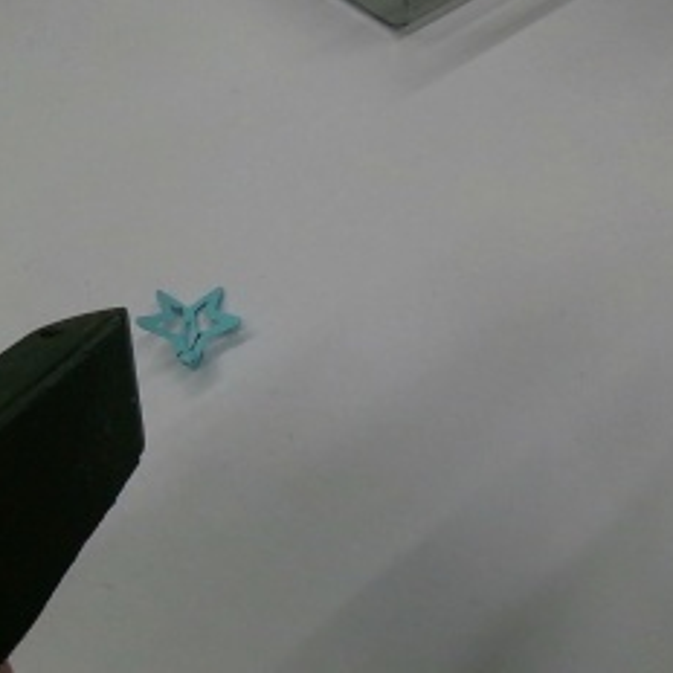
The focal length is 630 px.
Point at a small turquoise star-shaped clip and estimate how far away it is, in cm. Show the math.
Pixel: (178, 323)
Opposite edges: (170, 341), (216, 288)
Apparent size = √((216 - 170)² + (341 - 288)²) = 70 px
True size ≈ 2.0 cm
Depth = focal length × true size / apparent size = 630 × 2.0 / 70 = 18.0 cm
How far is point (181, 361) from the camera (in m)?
0.17
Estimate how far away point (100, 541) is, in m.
0.15
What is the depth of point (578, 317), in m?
0.17
